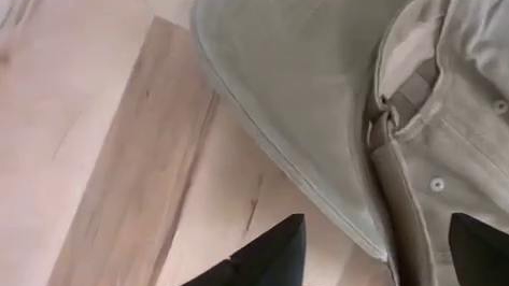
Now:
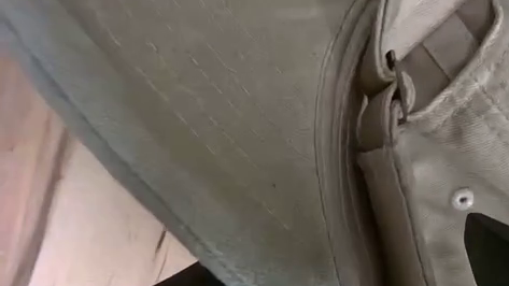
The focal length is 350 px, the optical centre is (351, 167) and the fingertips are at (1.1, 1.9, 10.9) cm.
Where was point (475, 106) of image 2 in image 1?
[434, 123]
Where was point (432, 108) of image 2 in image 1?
[409, 126]
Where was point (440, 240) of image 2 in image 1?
[427, 209]
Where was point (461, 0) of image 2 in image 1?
[417, 65]
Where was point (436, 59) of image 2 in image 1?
[408, 98]
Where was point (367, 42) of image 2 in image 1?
[370, 92]
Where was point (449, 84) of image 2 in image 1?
[417, 112]
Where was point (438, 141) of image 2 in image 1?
[416, 145]
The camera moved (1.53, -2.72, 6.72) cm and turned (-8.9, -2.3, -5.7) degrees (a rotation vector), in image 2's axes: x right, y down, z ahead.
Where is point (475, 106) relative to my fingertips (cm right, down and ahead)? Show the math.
Same point in image 1: (434, 123)
Lens distortion: small
Corrected for the turn = (434, 123) rotated by (8.9, 2.3, 5.7) degrees = (459, 75)
Disparity in y = 75 - 106 = -31 px
Pixels from centre = 75 - 167 = -92 px
Depth = (focal length × move down - pixels from centre × move ahead) / disparity = (350 × (-2.72) - (-92) × 6.72) / (-31) = (-952 - (-618.24)) / (-31) = -333.76 / (-31) = 10.8 cm
Right of the camera = (x - centre x) × depth / focal length = (475 - 351) × 10.8 / 350 = 3.8 cm
Down from the camera = (y - centre y) × depth / focal length = (106 - 167) × 10.8 / 350 = -1.9 cm
From the fingertips = (right, down, depth) - fingertips = (3.8, -1.9, 10.8) - (1.1, 1.9, 10.9) = (2.7, -3.8, -0.1) cm
Would the fingertips close on that exact spot? no
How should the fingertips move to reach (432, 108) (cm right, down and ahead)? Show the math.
Same point in image 1: (409, 126)
Lens distortion: small
Corrected for the turn = (409, 126) rotated by (8.9, 2.3, 5.7) degrees = (432, 76)
Disparity in y = 76 - 108 = -32 px
Pixels from centre = 76 - 167 = -91 px
Depth = (focal length × move down - pixels from centre × move ahead) / disparity = (350 × (-2.72) - (-91) × 6.72) / (-32) = (-952 - (-611.52)) / (-32) = -340.48 / (-32) = 10.6 cm
Right of the camera = (x - centre x) × depth / focal length = (432 - 351) × 10.6 / 350 = 2.5 cm
Down from the camera = (y - centre y) × depth / focal length = (108 - 167) × 10.6 / 350 = -1.8 cm
From the fingertips = (right, down, depth) - fingertips = (2.5, -1.8, 10.6) - (1.1, 1.9, 10.9) = (1.4, -3.7, -0.3) cm
Would the fingertips close on that exact spot? no
